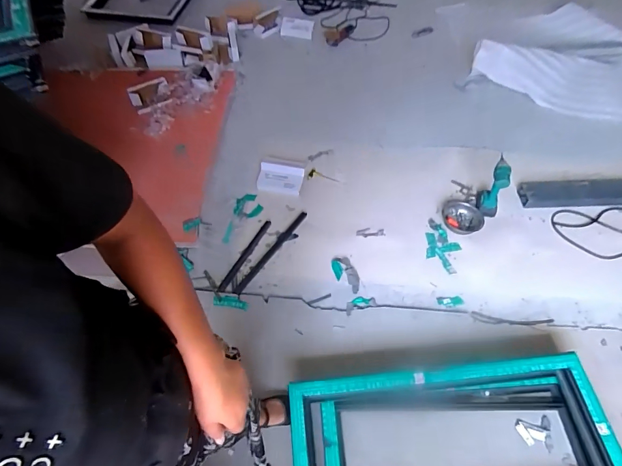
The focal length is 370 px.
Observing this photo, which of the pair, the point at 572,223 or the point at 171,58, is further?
the point at 171,58

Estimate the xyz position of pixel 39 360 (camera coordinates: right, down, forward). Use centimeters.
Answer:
(-14.8, 7.0, 19.8)

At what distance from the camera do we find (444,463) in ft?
3.96

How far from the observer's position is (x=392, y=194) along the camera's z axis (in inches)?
70.83

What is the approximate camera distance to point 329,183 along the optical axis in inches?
72.43

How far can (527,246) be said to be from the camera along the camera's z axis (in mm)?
1665

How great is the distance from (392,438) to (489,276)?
783mm

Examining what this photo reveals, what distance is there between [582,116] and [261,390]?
2.26 metres

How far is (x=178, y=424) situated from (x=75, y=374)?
0.716ft

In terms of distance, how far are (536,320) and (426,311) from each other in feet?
1.44

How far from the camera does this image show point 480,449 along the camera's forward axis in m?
1.23

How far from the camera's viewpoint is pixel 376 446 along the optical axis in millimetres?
1233

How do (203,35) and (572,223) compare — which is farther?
(203,35)

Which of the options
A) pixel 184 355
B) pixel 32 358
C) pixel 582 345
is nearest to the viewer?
pixel 32 358

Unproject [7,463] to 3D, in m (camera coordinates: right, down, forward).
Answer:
(-0.160, 0.121, 0.190)

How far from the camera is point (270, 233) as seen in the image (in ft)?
5.57

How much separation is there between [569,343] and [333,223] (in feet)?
3.48

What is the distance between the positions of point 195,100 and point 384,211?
125.7cm

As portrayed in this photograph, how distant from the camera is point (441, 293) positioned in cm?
153.5

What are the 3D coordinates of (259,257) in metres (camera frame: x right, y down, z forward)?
(-0.231, 0.110, 1.639)

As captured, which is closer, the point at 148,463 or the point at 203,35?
the point at 148,463

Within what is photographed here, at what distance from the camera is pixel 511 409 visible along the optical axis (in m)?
1.28

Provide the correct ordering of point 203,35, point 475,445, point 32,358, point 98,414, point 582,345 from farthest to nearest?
point 203,35 → point 582,345 → point 475,445 → point 98,414 → point 32,358
